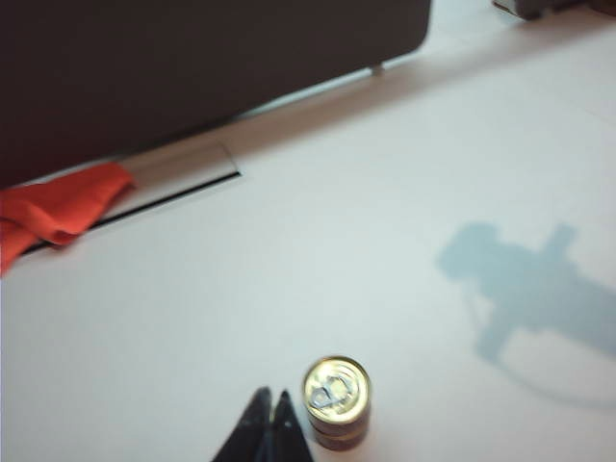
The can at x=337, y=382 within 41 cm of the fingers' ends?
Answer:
Yes
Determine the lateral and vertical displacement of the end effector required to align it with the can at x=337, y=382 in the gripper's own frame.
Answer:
Right: 2.4 cm; down: 19.3 cm
